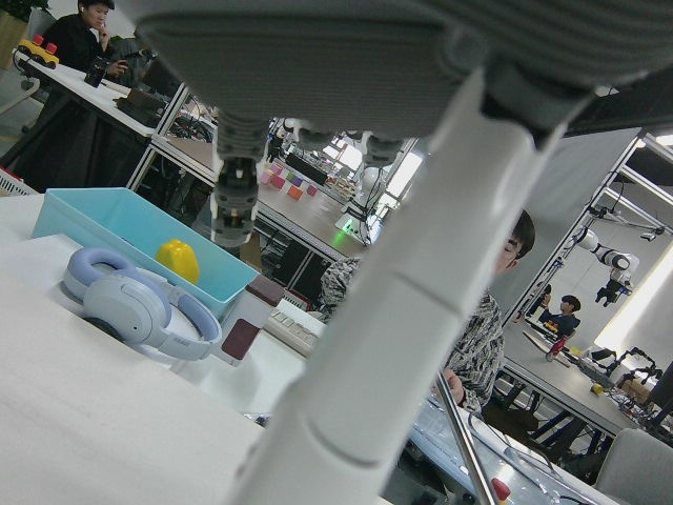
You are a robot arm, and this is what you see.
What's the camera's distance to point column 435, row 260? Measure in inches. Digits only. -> 2.7
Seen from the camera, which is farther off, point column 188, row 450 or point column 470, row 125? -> point column 188, row 450
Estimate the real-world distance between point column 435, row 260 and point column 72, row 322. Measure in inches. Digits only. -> 21.4
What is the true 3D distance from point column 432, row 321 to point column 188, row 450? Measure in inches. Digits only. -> 16.9
